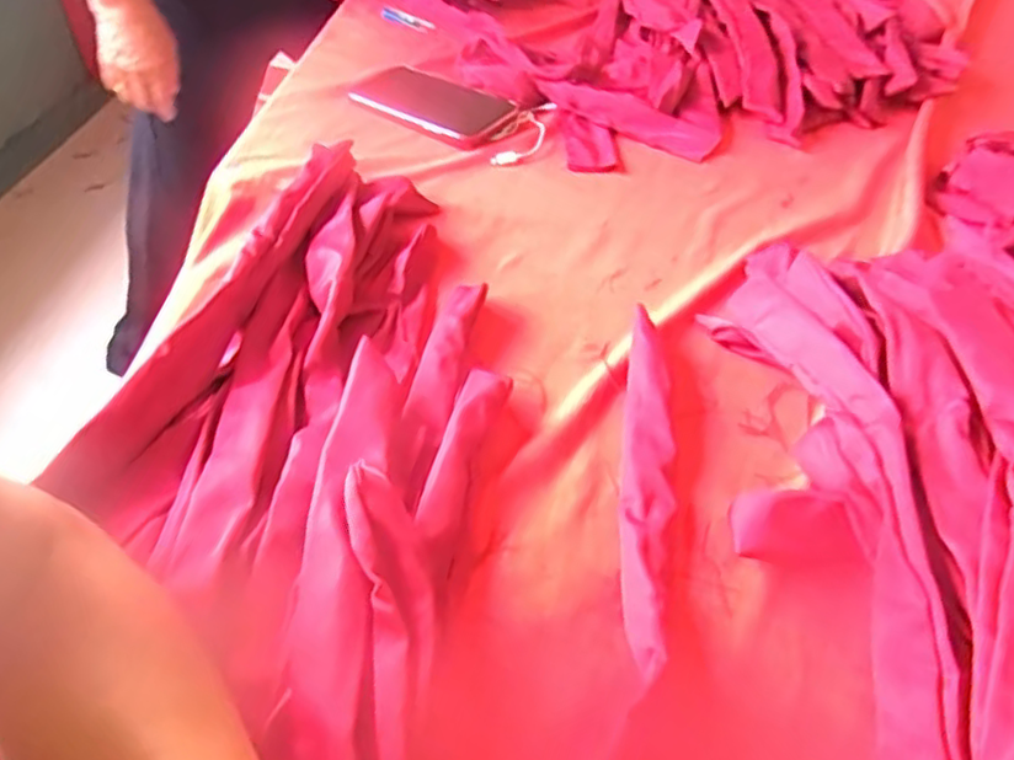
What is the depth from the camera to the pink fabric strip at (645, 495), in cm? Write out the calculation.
Opposite edges: (645, 308), (645, 688)
Physical span across the line of sight ≈ 19.8 cm
Apparent span = 688 - 308 = 380 px
Focal length ≈ 780 px
Depth = focal length · physical span / apparent span = 780 · 19.8 / 380 = 40.6 cm
